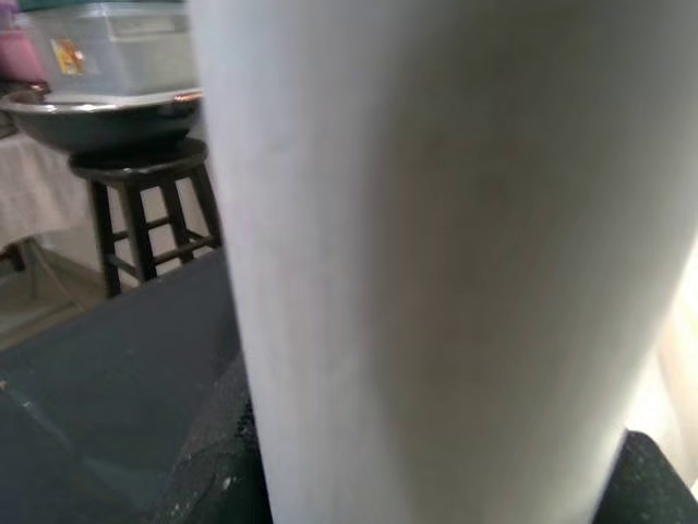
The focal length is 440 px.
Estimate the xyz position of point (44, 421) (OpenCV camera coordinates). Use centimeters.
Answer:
(-18.0, 9.7, 25.9)

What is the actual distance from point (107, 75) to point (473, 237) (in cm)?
89.3

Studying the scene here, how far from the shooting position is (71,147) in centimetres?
82.4

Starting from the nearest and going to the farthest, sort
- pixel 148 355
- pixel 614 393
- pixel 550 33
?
1. pixel 550 33
2. pixel 614 393
3. pixel 148 355

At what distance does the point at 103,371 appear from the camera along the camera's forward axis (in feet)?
0.968

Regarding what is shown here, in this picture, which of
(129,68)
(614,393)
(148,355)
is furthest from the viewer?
(129,68)

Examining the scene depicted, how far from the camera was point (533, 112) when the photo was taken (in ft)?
0.138

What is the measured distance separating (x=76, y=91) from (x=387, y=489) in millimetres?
973

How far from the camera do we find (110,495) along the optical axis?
220mm

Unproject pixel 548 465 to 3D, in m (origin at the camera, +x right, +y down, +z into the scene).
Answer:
(0.028, 0.030, 0.063)

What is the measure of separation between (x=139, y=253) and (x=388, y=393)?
966 millimetres

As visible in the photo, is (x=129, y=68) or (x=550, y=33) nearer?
(x=550, y=33)

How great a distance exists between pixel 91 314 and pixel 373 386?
1.194 ft

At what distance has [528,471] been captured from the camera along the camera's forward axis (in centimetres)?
6.2

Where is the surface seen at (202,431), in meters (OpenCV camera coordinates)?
(-0.022, 0.026, 0.066)

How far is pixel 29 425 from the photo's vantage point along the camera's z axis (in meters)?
0.257

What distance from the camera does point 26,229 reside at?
101.5cm

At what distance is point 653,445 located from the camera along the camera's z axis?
2.65 inches

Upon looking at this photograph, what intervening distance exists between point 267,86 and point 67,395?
11.98 inches

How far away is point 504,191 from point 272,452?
50 millimetres

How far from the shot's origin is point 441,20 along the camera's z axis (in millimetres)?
40

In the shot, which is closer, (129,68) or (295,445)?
(295,445)
